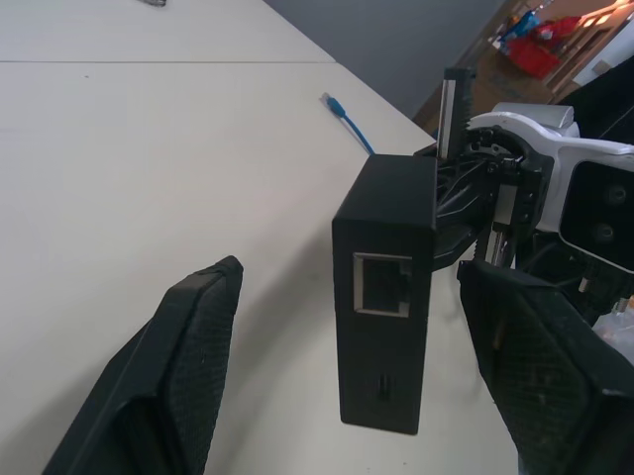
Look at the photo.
The estimated length of the black box near [383, 223] is 3 inches.
The estimated depth of the black box near [383, 223] from the camera is 3 inches.
